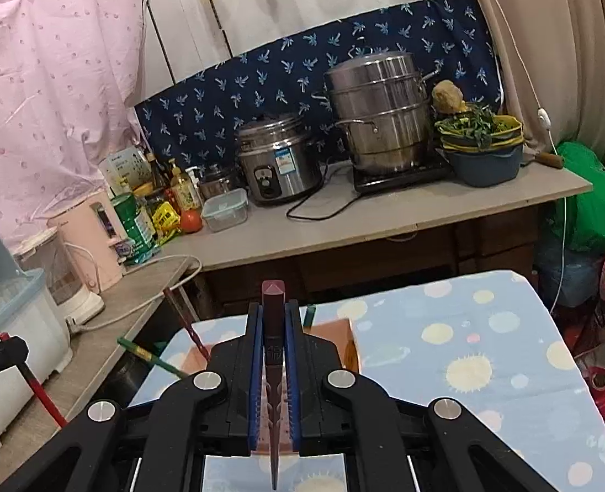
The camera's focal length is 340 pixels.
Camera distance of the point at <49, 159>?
80.3 centimeters.

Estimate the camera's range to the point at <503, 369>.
36.1 centimeters.

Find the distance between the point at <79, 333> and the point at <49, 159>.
56.0 centimeters.

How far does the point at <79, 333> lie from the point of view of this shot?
62.3 centimeters.

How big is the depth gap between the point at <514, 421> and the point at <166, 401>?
22.2 centimeters.

